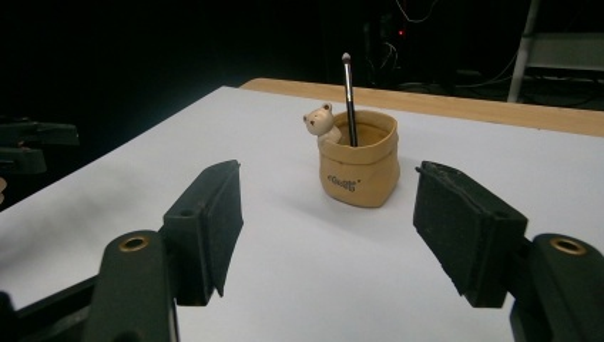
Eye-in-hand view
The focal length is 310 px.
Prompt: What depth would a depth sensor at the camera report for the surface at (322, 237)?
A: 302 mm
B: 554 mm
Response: A: 302 mm

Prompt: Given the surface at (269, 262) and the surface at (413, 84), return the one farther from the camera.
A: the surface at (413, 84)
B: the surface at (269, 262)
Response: A: the surface at (413, 84)

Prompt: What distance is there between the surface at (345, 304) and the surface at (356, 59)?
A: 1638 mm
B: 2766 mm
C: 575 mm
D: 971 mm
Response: A: 1638 mm

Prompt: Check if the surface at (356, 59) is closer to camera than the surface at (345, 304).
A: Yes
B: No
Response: B: No

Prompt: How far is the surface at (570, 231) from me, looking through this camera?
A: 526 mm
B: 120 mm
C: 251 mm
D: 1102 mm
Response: C: 251 mm

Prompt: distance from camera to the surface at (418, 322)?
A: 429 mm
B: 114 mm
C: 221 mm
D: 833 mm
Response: C: 221 mm

